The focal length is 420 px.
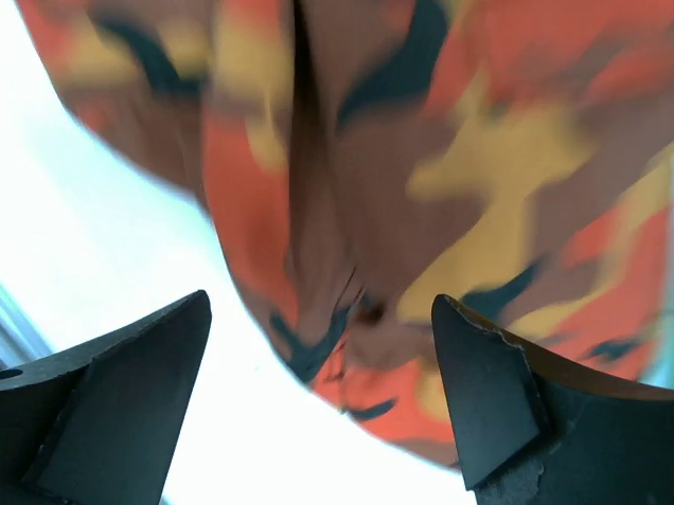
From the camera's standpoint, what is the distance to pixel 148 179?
253 mm

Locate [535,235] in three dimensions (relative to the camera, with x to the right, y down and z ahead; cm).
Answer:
(11.0, -0.9, 22.8)

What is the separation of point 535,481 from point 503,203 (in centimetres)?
16.7

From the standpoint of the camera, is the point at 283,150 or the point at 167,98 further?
the point at 167,98

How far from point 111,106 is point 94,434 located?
0.622ft

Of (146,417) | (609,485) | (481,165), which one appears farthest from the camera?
(481,165)

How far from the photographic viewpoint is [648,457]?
53 millimetres

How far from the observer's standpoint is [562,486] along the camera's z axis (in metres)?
0.070

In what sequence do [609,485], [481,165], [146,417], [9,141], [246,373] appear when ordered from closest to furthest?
[609,485], [146,417], [481,165], [9,141], [246,373]

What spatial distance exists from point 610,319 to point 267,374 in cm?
24.4

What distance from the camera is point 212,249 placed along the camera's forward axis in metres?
0.275

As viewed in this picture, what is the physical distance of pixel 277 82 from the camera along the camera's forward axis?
0.167m

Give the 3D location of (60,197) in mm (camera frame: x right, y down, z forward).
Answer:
(-175, -35, 261)

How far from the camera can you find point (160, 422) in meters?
0.110

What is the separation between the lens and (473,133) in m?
0.202

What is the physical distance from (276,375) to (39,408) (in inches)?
10.72

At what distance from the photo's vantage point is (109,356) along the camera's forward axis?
8.8 centimetres

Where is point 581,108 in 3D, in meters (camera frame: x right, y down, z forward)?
(0.120, -0.071, 0.202)

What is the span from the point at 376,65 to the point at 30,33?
172 millimetres

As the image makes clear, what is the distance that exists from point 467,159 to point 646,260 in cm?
13.4

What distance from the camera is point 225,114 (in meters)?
0.171

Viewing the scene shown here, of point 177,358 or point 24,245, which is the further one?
point 24,245

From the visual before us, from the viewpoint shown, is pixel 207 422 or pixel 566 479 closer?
pixel 566 479
